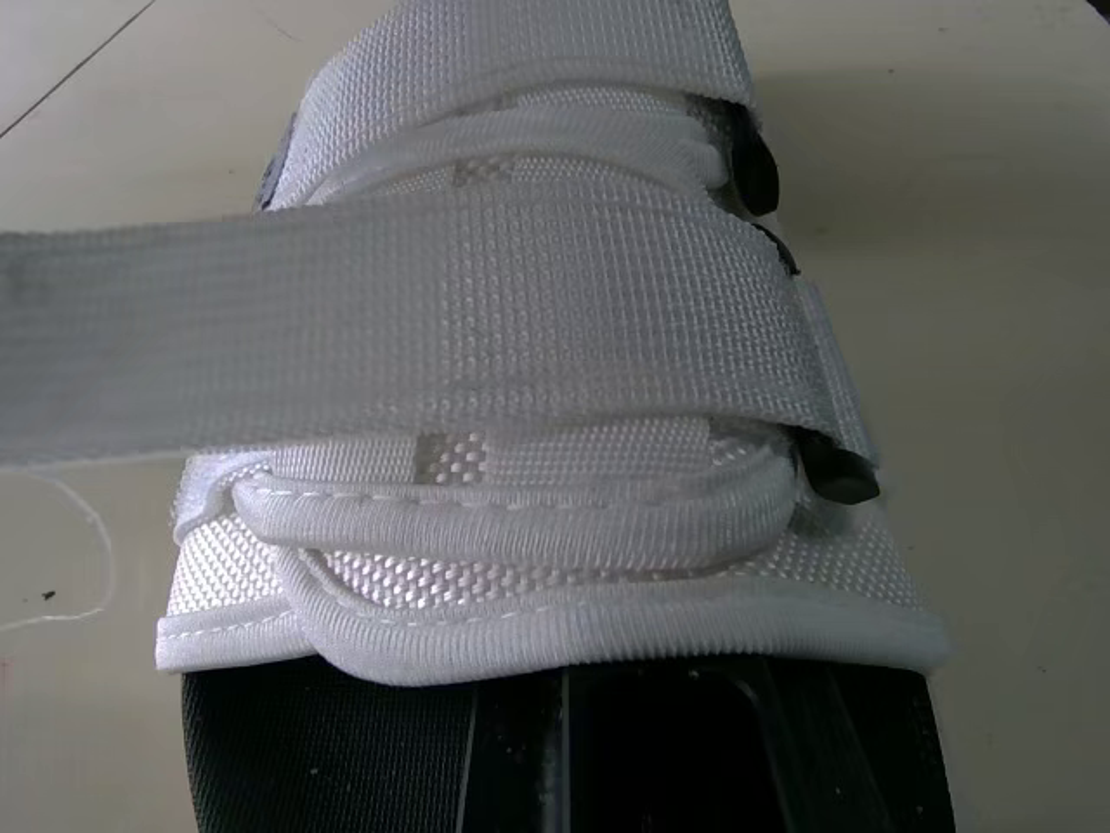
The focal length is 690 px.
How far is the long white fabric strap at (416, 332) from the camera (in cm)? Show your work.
Actual size ~ 2.2 cm
Endpoints: (412, 194), (420, 428)
Size in pixels = sqrt((420 - 412)**2 + (428 - 194)**2) = 234 px
Distance from the camera = focal length * actual size / size in pixels = 690 * 2.2 / 234 = 6.5 cm
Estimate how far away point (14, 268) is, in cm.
7.3
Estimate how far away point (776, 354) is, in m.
0.068
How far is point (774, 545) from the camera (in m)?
0.064
